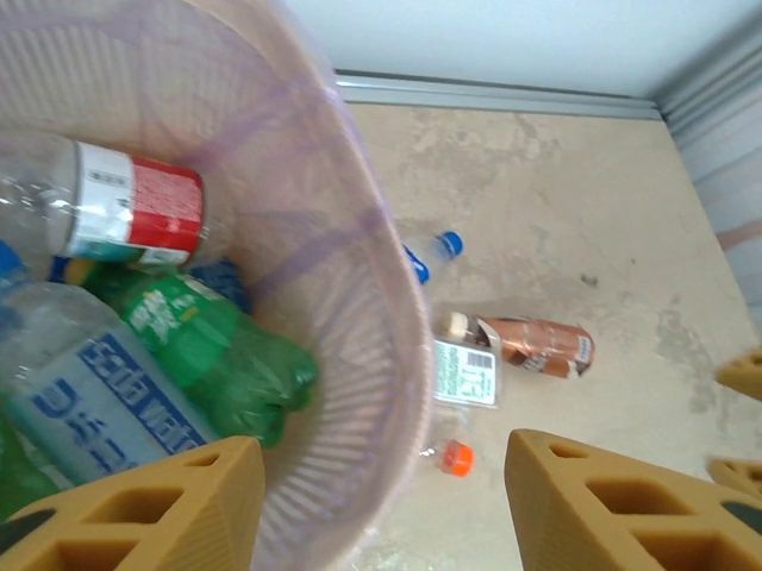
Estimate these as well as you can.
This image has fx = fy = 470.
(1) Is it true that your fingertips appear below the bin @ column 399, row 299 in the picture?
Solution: yes
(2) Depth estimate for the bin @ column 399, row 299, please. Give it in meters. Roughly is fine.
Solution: 0.18 metres
